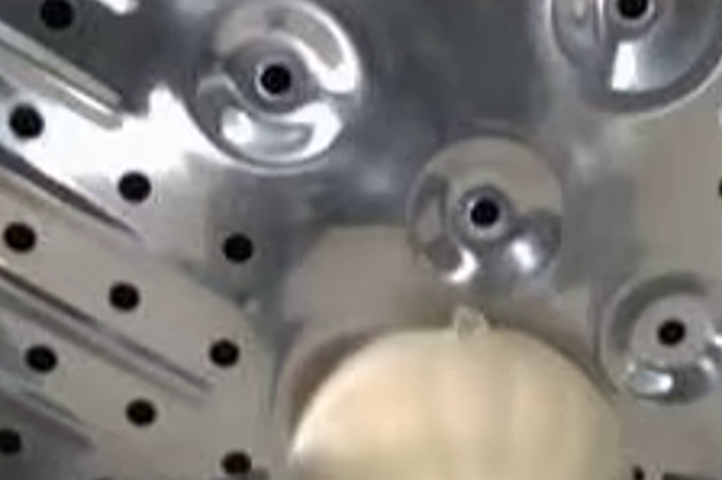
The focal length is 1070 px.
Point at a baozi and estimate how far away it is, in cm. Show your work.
Position in the image: (456, 455)
Endpoints: (288, 452), (630, 452)
Span in the image = 630 − 288 = 342 px
Actual span ≈ 7.8 cm
Depth = focal length × actual span ÷ span in the image = 1070 × 7.8 ÷ 342 = 24.4 cm
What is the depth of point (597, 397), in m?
0.230
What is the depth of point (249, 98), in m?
0.215
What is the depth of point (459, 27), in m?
0.211
